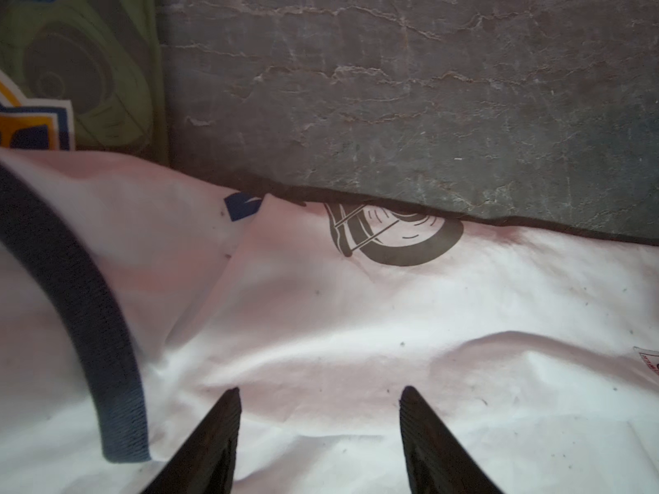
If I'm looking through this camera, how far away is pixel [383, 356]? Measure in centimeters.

16.0 cm

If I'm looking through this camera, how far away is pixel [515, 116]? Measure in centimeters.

22.0 cm

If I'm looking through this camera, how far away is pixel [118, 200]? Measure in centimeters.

10.9 cm

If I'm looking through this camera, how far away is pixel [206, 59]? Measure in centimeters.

15.5 cm

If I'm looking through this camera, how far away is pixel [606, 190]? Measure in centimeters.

24.3 cm

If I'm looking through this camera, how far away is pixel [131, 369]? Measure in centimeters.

10.9 cm

